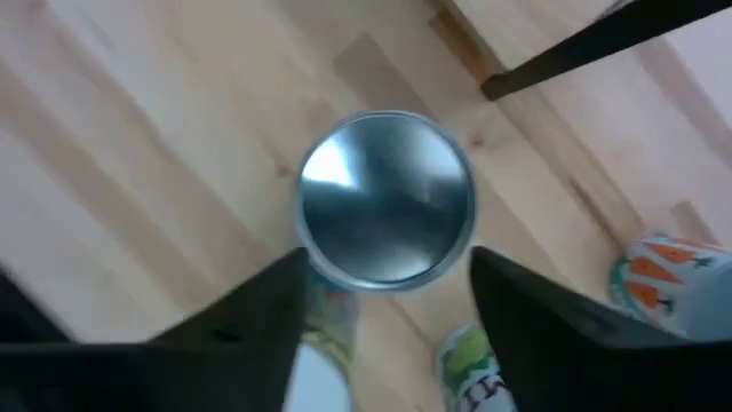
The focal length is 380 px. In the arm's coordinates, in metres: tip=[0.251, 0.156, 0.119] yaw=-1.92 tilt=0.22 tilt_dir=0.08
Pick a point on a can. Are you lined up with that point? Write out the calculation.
Can: at (387, 214)
Going straight down, the gripper lands at: (398, 236)
Offset right in the image ≈ -0.004 m
Offset up in the image ≈ 0.008 m
Image right, in the arm's axes = (cos(yaw), sin(yaw)) = (cos(-1.92), sin(-1.92)) = (-0.342, -0.940)
Image up, in the arm's axes = (-sin(yaw), cos(yaw)) = (0.940, -0.342)
Move = offset right × image right + offset up × image up = -0.004 × (-0.342, -0.940) + 0.008 × (0.940, -0.342) = (0.009, 0.001) m
Goal = tip + move = (0.251, 0.156) + (0.009, 0.001) = (0.260, 0.157) m
Distance to move = √(0.009² + 0.001²) = 0.009 m
Lined up (within 0.02 m)? 0.009 < 0.02, so yes
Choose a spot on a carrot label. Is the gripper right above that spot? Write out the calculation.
Carrot label: at (657, 280)
Going straight down, the gripper lands at: (398, 236)
Offset right in the image ≈ 0.135 m
Offset up in the image ≈ -0.036 m
Image right, in the arm's axes = (cos(yaw), sin(yaw)) = (cos(-1.92), sin(-1.92)) = (-0.342, -0.940)
Image up, in the arm's axes = (-sin(yaw), cos(yaw)) = (0.940, -0.342)
Move = offset right × image right + offset up × image up = 0.135 × (-0.342, -0.940) + (-0.036) × (0.940, -0.342) = (-0.080, -0.115) m
Goal = tip + move = (0.251, 0.156) + (-0.080, -0.115) = (0.171, 0.041) m
Distance to move = √((-0.080)² + (-0.115)²) = 0.140 m
Lined up (within 0.02 m)? 0.140 ≥ 0.02, so no
